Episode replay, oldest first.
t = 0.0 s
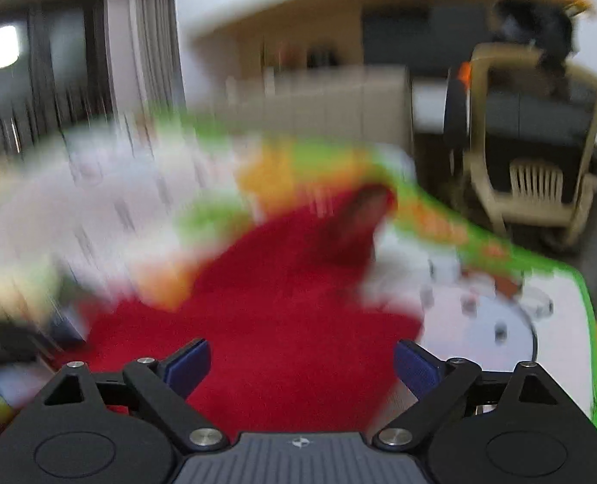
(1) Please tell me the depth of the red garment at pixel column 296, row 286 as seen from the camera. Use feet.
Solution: The red garment at pixel column 296, row 286 sits about 1.0 ft away.
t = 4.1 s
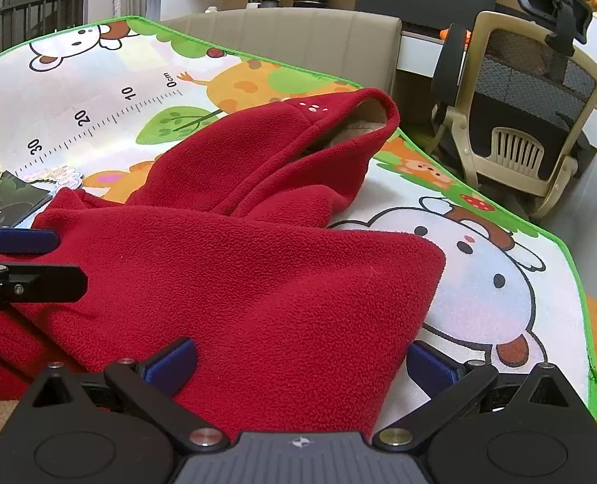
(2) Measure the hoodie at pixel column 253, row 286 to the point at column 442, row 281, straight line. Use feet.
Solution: Straight line: 0.5 ft.
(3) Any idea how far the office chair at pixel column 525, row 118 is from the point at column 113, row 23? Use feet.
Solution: Close to 3.7 ft.
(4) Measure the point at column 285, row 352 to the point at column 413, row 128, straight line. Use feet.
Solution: My estimate is 4.1 ft.
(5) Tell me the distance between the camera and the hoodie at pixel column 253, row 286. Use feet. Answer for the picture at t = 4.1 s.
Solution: About 0.5 ft.
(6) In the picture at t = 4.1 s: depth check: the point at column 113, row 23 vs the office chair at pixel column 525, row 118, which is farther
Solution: The more distant is the office chair at pixel column 525, row 118.
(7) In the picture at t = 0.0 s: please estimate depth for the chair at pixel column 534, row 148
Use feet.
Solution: 2.5 ft or so.
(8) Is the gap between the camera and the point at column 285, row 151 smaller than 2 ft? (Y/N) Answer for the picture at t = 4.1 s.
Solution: Y
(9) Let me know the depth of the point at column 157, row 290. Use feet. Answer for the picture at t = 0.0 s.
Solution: The depth is 1.3 ft.
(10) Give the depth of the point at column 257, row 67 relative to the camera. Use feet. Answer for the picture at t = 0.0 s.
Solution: Estimated at 6.7 ft.
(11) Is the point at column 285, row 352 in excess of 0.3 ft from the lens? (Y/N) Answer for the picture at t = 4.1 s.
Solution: Y
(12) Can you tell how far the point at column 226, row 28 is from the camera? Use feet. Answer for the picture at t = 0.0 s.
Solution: It's about 5.7 ft away.
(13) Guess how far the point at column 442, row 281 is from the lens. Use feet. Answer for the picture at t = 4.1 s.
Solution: Approximately 0.8 ft.
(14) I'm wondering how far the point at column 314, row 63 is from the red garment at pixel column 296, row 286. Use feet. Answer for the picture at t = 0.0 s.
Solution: ~6.1 ft
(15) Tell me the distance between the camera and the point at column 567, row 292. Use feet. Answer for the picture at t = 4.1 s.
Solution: The point at column 567, row 292 sits about 0.8 ft away.
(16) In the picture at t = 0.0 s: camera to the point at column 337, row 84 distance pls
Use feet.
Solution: Looks like 4.3 ft.
